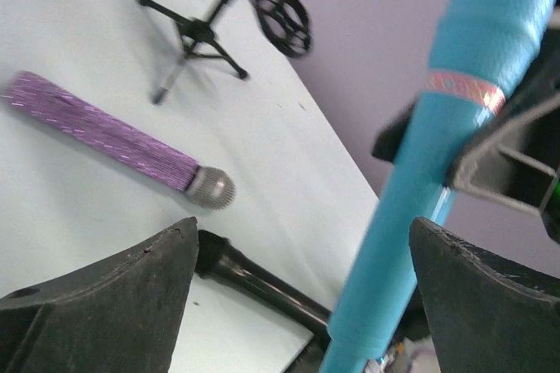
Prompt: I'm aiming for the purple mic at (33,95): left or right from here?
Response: Left.

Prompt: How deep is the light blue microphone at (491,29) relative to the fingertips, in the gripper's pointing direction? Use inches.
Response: 2.4 inches.

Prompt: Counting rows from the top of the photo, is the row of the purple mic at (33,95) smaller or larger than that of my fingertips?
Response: Smaller.

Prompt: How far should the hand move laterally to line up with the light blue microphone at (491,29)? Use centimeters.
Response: Right by 7.8 centimeters.

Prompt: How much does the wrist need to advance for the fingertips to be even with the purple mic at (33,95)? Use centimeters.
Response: 19.4 centimeters.

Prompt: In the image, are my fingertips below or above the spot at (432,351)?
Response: Above.

